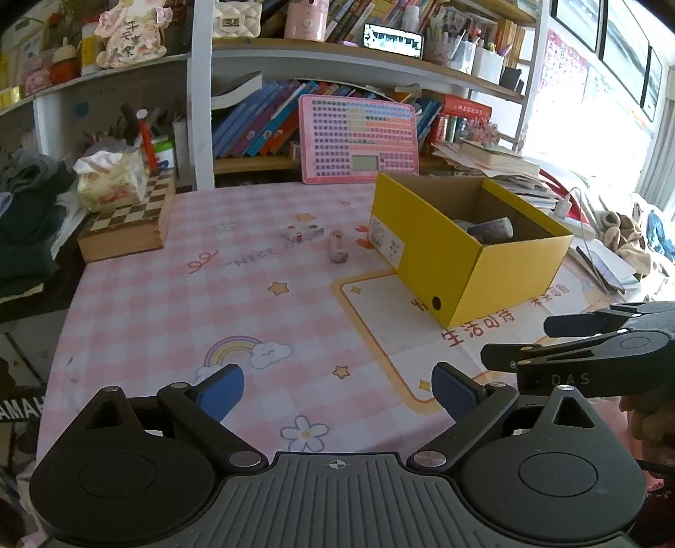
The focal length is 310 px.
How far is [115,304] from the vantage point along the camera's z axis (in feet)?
1.08

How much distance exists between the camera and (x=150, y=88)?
61.9cm

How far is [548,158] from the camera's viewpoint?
4.298 ft

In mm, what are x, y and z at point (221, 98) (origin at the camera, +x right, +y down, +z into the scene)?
(-246, -403, 539)

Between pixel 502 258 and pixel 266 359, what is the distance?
0.895ft

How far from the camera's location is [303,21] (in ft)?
1.50

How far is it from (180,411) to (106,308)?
0.35 metres

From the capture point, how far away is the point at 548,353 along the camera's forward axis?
14.1 centimetres

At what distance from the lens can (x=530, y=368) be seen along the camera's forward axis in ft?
0.47

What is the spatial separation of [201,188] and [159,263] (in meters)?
0.28

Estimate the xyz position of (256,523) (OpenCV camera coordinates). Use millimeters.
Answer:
(-14, 40, 42)

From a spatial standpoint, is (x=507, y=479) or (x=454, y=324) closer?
(x=507, y=479)

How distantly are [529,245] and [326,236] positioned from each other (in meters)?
0.31

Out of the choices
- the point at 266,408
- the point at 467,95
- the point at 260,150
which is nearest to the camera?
the point at 266,408

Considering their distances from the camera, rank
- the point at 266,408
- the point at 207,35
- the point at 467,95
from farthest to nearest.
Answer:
the point at 467,95
the point at 207,35
the point at 266,408

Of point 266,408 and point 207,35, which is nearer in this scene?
point 266,408

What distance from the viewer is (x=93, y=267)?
1.236 ft

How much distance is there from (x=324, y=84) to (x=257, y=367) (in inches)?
26.42

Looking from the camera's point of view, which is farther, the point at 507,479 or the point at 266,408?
the point at 266,408

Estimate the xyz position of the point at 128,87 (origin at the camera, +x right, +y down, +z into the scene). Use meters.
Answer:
(-0.585, -0.568, 0.589)

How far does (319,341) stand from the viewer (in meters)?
0.33

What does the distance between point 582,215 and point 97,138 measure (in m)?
1.80

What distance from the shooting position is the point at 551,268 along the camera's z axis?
1.296ft
